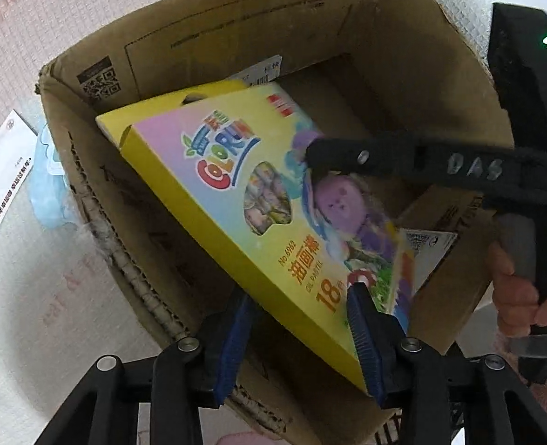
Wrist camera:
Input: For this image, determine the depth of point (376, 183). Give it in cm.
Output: 28.1 cm.
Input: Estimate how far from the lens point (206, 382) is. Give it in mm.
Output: 68 mm.
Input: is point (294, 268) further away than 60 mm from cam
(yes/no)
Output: Yes.
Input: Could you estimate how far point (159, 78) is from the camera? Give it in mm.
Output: 160 mm.
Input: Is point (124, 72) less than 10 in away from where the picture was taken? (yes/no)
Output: Yes.
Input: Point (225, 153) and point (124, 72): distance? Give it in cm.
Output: 9.2 cm.
